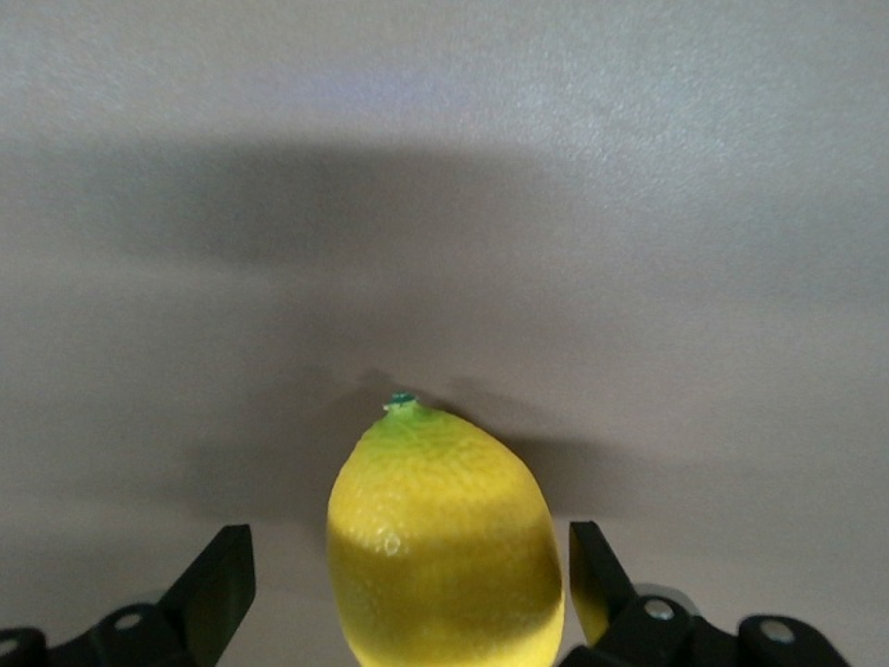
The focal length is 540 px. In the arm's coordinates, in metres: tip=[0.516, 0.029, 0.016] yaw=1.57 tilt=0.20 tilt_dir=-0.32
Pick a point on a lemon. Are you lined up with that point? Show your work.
Lemon: pixel (442, 555)
Where the gripper would land: (412, 531)
Gap right in the picture ≈ 0.011 m
Gap up in the picture ≈ 0.018 m (as if seen from straight overhead; perspective puts the point's pixel below the landing spot)
Picture right, in the arm's axes = (cos(yaw), sin(yaw)) = (cos(1.57), sin(1.57)) = (0.001, 1.000)
Picture up, in the arm's axes = (-sin(yaw), cos(yaw)) = (-1.000, 0.001)
Move = gap right × picture right + gap up × picture up = 0.011 × (0.001, 1.000) + 0.018 × (-1.000, 0.001) = (-0.018, 0.011) m
New position = tip + move = (0.516, 0.029) + (-0.018, 0.011) = (0.498, 0.040) m
Length of the move = √((-0.018)² + 0.011²) = 0.021 m
Lined up (within 0.02 m)? 0.021 ≥ 0.02, so no
